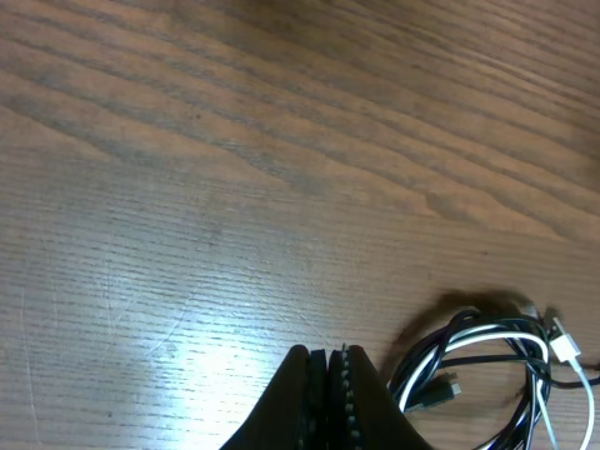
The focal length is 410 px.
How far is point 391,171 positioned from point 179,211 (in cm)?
11.5

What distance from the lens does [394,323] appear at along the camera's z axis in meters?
0.244

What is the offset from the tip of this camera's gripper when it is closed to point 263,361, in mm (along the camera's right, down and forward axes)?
(-27, 45, 141)

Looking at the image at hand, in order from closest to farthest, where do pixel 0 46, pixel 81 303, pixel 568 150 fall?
pixel 0 46 → pixel 81 303 → pixel 568 150

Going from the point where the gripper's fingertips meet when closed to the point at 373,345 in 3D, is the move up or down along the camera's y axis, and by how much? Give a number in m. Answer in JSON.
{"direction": "down", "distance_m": 0.040}

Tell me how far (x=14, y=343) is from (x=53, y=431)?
0.055 meters

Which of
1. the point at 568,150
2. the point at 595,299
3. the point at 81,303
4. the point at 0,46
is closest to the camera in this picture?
the point at 0,46

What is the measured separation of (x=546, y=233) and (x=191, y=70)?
0.229 meters

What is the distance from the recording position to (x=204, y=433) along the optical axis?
240 mm

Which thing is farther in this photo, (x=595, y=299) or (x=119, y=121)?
(x=595, y=299)

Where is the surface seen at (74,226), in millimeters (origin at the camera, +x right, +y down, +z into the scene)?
(-109, 1, 203)

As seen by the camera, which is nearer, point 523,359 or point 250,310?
point 250,310

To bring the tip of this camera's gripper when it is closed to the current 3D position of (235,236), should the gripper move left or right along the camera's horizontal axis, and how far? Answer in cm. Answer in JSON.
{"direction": "left", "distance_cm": 3.9}

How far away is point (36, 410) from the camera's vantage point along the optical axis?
221 mm

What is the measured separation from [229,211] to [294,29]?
9.6 centimetres

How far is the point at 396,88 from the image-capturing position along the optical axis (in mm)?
213

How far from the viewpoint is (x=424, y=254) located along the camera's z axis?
0.237m

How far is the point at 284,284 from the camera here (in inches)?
8.95

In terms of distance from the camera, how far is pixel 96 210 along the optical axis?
20.3 cm

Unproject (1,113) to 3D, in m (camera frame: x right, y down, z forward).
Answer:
(-0.132, -0.050, 0.188)

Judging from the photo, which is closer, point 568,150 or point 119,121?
point 119,121

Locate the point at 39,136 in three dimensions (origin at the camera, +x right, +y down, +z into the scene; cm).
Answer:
(-11.9, -4.0, 19.2)

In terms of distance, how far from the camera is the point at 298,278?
0.748 ft

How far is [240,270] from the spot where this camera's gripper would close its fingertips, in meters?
0.132

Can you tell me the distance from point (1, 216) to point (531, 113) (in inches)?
11.17

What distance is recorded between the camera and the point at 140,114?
0.197 metres

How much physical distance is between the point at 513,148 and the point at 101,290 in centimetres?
24.1
